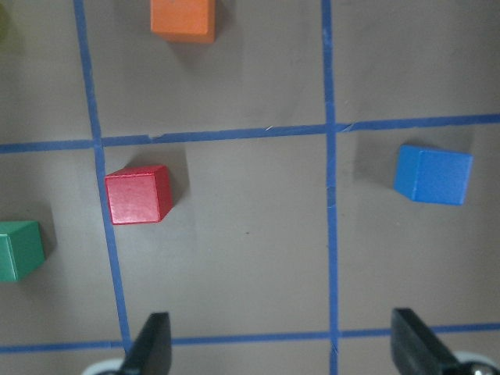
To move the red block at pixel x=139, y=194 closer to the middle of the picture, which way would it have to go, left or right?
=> right
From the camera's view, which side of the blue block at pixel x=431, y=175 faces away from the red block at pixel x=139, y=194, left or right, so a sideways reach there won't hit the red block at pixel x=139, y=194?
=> right
